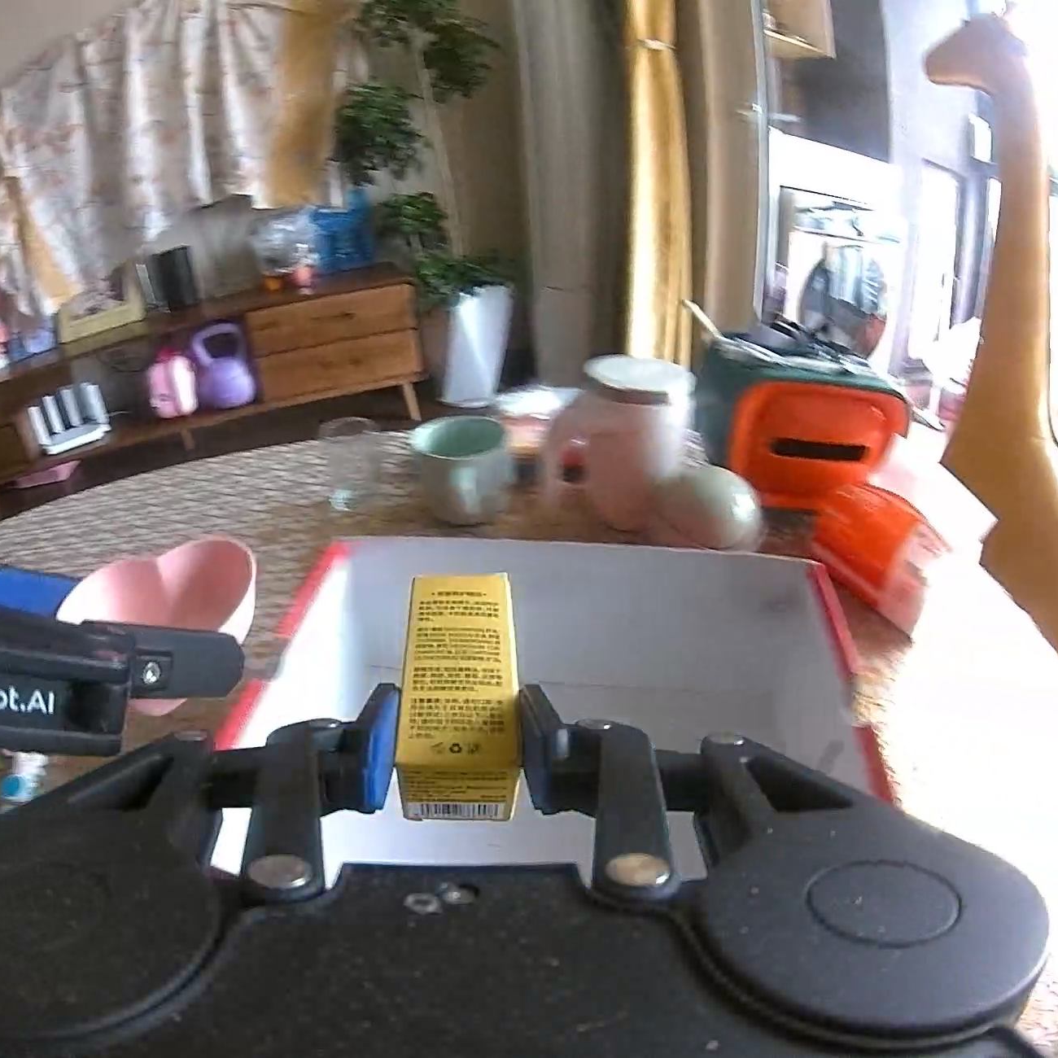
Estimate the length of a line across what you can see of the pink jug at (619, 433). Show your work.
True size: about 13.5 cm
Endpoints: (592, 508), (647, 359)
Size in the image = sqrt((647 - 592)^2 + (508 - 359)^2) = 159 px
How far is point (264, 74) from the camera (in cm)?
133.7
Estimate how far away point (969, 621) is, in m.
0.371
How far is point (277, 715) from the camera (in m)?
0.277
